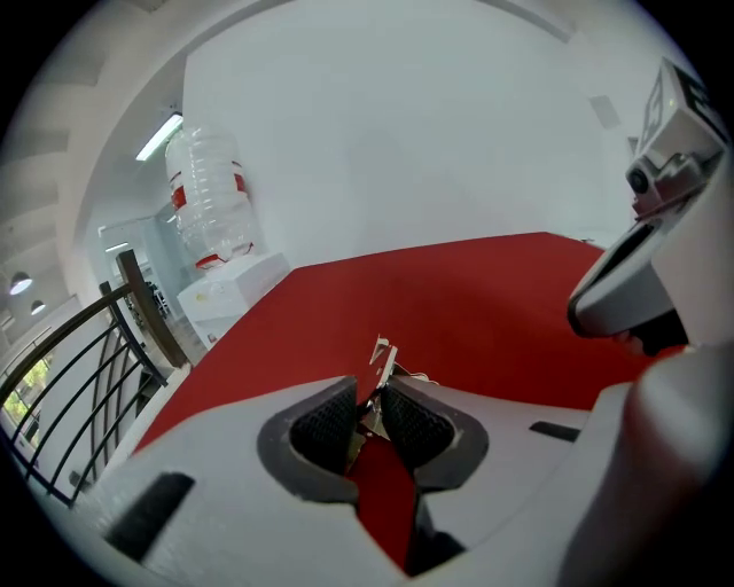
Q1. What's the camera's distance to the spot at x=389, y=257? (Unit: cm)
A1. 55.1 centimeters or so.

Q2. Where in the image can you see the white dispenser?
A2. x=235, y=289

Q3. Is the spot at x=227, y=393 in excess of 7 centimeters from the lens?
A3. Yes.

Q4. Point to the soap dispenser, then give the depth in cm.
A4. I don't see any soap dispenser in this image.

